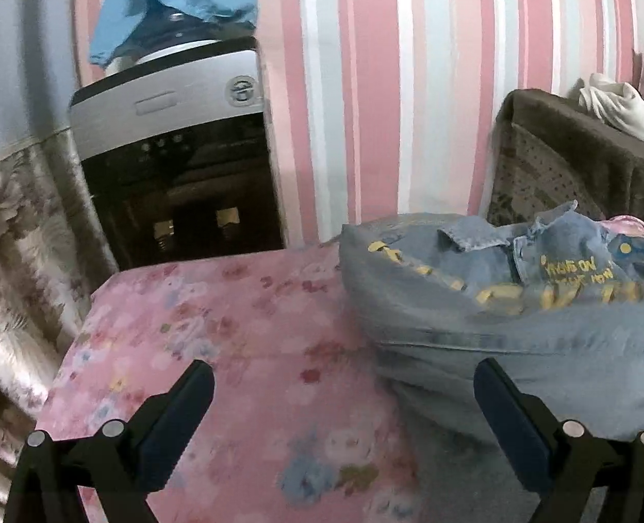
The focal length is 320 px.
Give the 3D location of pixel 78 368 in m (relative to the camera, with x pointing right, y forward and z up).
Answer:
(-0.279, 0.267, -0.116)

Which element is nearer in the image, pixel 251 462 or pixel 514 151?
pixel 251 462

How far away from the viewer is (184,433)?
0.262 ft

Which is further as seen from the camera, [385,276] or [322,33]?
[322,33]

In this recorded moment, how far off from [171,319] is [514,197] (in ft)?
3.023

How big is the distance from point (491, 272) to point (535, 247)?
87mm

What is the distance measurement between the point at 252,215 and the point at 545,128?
0.714 m

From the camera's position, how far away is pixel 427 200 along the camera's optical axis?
92.0cm

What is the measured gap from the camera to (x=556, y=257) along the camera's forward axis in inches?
12.82

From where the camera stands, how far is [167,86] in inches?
15.39

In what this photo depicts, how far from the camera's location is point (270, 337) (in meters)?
0.300

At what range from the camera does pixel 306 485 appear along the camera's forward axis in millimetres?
179

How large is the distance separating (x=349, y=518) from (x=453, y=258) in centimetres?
26.3

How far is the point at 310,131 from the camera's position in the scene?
2.540 ft

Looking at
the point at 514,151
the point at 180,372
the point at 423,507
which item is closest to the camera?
the point at 423,507

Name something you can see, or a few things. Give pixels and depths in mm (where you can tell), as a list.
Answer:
- brown sofa (599, 166): 450 mm
- pink floral bed cover (238, 356): 281 mm
- blue denim jacket (538, 315)
- blue cloth (171, 1)

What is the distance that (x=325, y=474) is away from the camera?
18.5 cm

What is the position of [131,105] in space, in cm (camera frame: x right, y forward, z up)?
(-30.4, 39.5, 24.8)
